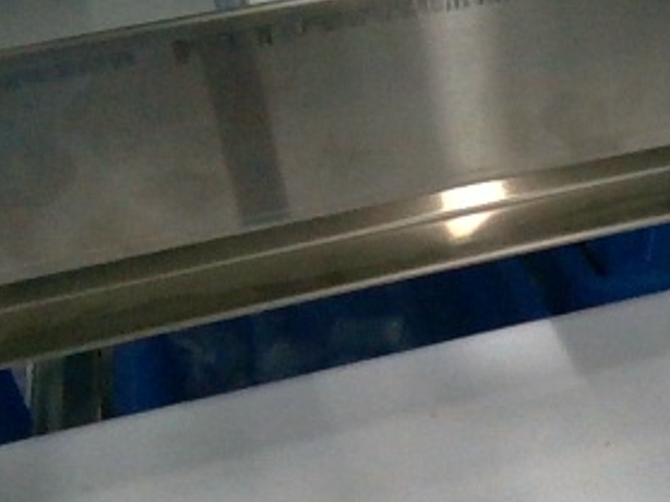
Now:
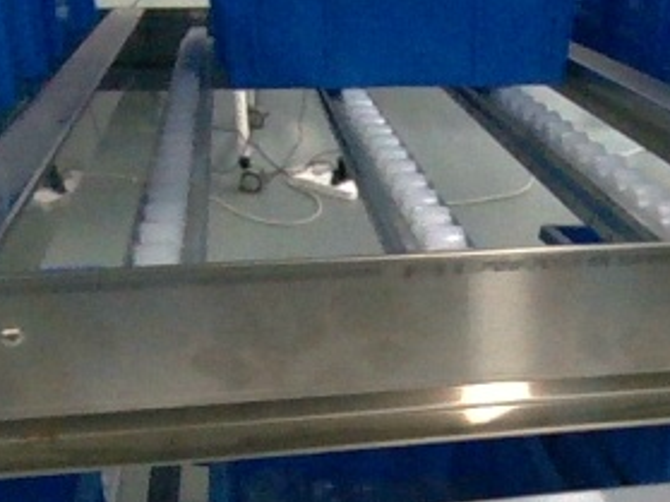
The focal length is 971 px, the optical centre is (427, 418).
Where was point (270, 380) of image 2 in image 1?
[10, 251]
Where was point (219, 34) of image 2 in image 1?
out of view
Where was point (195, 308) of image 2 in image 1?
out of view
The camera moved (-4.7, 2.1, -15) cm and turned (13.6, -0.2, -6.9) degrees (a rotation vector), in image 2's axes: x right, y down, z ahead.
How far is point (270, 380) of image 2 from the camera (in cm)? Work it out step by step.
In image 1: (10, 251)
Lens distortion: small
Corrected for the turn = (10, 251) rotated by (-13.6, 0.2, 6.9) degrees = (30, 435)
Disparity in x = 30 - 270 = -240 px
Pixels from centre = 30 - 427 = -397 px
Depth = (focal length · move right - pixels from centre · move ahead) / disparity = (971 · (-4.7) - (-397) · (-15)) / (-240) = (-4563.7 - 5955) / (-240) = -10518.7 / (-240) = 43.8 cm
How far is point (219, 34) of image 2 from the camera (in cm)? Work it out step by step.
In image 1: out of view, so can't triangulate
Depth by eye ≈ 84.6 cm
